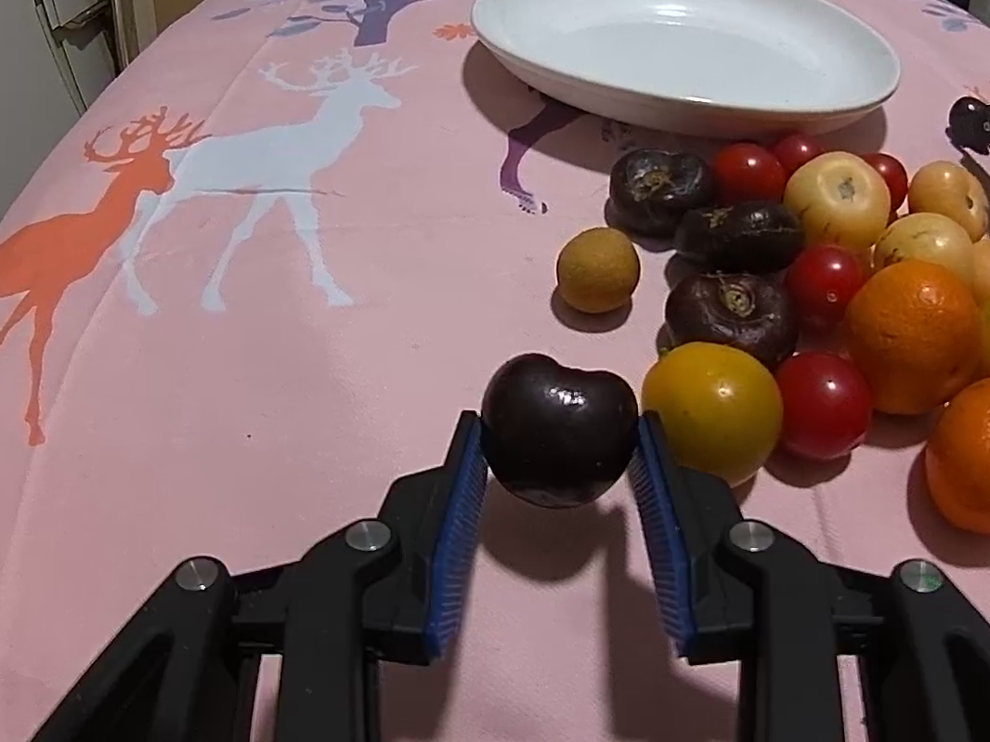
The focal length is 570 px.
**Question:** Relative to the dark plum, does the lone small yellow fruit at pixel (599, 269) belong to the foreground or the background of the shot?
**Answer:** the background

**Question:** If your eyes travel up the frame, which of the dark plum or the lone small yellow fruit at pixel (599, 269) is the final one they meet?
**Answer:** the lone small yellow fruit

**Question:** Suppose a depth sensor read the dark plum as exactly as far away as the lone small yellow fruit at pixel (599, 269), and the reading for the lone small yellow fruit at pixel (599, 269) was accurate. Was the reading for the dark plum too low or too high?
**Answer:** too high

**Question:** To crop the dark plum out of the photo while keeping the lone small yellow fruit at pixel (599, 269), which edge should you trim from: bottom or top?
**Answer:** bottom

